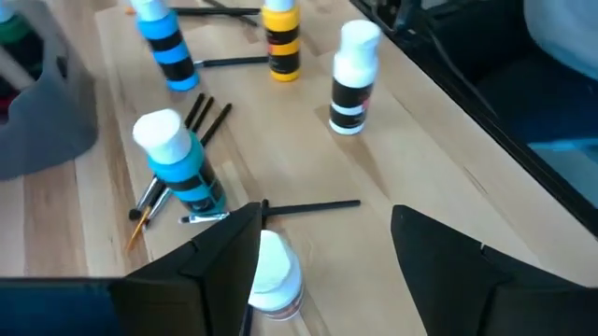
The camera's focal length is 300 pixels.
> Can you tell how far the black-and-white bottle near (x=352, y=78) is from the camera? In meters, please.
0.226 meters
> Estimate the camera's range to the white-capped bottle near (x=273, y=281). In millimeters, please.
123 millimeters
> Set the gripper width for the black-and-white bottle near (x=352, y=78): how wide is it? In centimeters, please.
3.3 centimeters
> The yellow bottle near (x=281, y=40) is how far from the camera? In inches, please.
11.0 inches
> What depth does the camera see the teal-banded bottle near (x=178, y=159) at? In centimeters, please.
18.1 centimeters
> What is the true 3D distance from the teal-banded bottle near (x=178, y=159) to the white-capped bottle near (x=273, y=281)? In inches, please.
3.9 inches
